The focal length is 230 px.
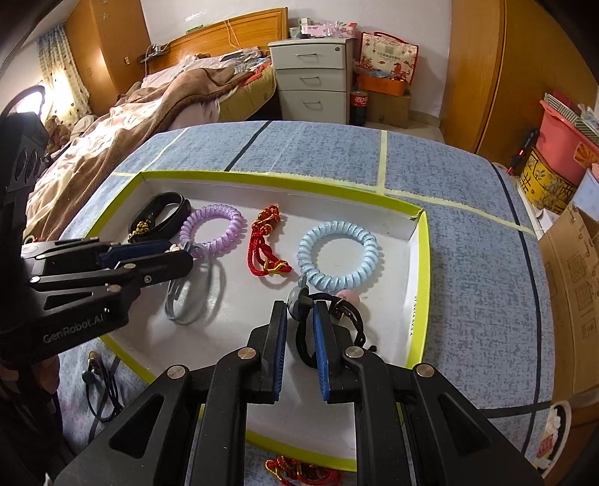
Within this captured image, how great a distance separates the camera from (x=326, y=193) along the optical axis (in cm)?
15.1

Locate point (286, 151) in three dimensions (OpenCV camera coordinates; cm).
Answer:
(-1.2, -10.5, 22.8)

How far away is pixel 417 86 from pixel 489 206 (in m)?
1.51

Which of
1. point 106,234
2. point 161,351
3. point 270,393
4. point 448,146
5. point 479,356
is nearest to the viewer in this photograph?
point 270,393

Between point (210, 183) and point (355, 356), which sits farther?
point (210, 183)

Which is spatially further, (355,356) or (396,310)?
(396,310)

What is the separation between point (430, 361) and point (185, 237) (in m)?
0.19

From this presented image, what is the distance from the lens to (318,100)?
41.08 inches

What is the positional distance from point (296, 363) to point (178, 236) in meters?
0.14

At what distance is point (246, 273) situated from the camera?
14.9 cm

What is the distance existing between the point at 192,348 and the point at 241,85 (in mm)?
1132

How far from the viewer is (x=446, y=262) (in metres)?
0.14

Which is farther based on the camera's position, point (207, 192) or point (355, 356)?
point (207, 192)

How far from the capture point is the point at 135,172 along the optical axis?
266 mm

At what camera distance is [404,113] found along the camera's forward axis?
1123 millimetres

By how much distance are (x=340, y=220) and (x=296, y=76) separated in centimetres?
118.5

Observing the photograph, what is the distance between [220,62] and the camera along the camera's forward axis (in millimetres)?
1011

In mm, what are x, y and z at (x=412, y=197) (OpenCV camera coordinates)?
(99, -47, 178)

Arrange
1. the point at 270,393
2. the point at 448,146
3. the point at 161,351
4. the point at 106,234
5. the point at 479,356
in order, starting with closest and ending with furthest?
the point at 270,393, the point at 479,356, the point at 161,351, the point at 106,234, the point at 448,146

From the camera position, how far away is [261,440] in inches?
2.95

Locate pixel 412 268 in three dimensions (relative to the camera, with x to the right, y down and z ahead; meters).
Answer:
(0.071, 0.011, 0.131)

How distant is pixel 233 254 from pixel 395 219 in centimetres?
11.4

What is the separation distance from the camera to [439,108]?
1.13m
